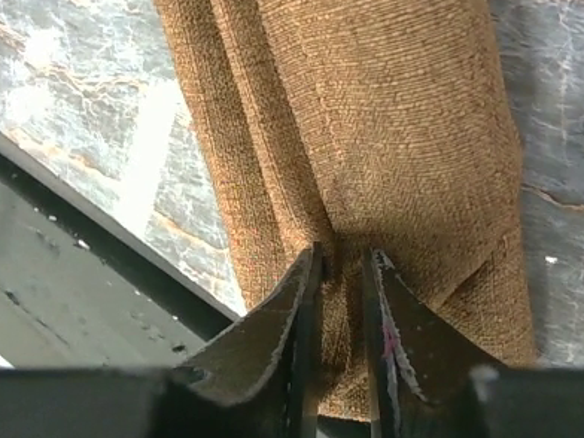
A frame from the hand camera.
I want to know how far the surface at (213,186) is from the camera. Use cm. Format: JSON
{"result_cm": 17.3}
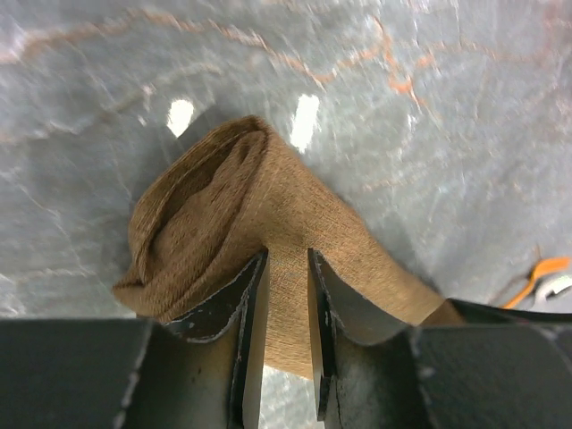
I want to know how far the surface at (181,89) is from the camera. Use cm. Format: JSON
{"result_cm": 11.4}
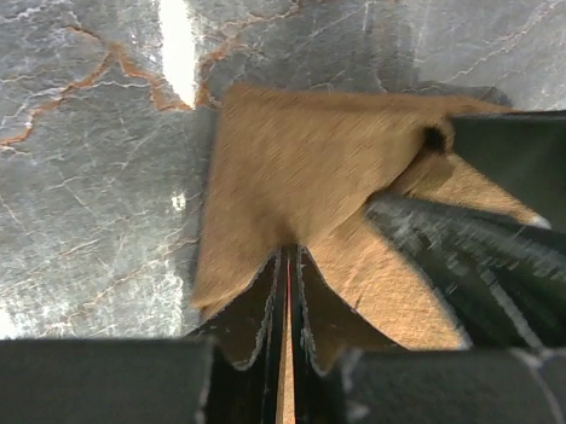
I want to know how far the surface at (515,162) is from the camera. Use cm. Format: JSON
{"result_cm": 15.8}
